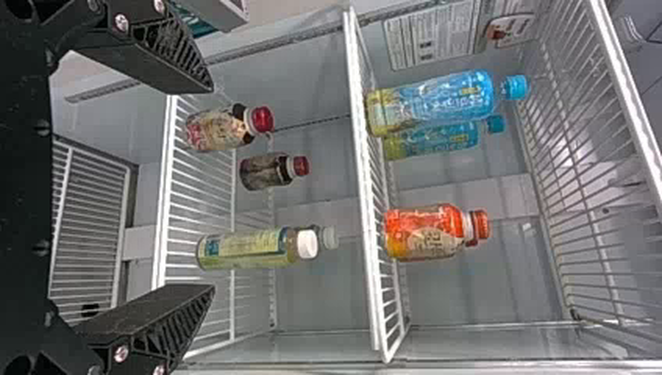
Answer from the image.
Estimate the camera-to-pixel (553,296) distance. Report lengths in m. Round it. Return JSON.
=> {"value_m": 0.63}
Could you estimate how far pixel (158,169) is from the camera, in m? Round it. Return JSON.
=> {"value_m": 0.94}
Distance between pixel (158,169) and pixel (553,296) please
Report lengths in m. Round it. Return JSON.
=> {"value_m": 0.99}
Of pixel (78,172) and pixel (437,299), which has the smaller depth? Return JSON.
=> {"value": "pixel (437,299)"}
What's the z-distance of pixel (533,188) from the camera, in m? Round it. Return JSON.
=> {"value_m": 0.66}
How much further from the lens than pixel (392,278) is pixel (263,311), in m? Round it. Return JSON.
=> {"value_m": 0.22}
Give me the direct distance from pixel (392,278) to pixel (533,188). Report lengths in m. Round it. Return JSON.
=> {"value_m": 0.36}
